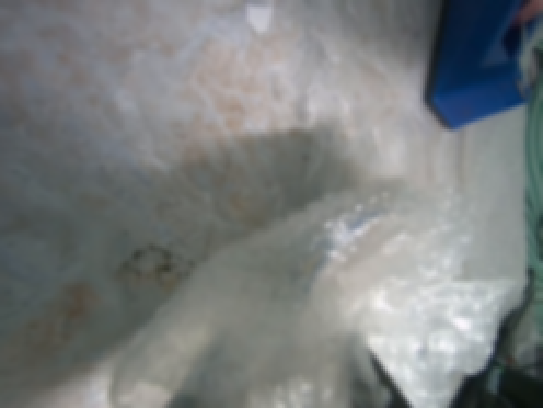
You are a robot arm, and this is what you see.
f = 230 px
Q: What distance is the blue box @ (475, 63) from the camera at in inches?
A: 7.9 inches
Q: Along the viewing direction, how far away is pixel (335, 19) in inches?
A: 6.5 inches
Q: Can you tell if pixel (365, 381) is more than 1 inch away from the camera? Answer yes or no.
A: Yes
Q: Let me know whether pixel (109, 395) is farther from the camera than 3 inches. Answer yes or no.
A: Yes
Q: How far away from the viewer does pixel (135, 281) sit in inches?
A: 4.2 inches
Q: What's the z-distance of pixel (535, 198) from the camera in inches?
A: 18.4 inches
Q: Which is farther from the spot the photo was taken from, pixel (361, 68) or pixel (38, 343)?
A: Pixel (361, 68)
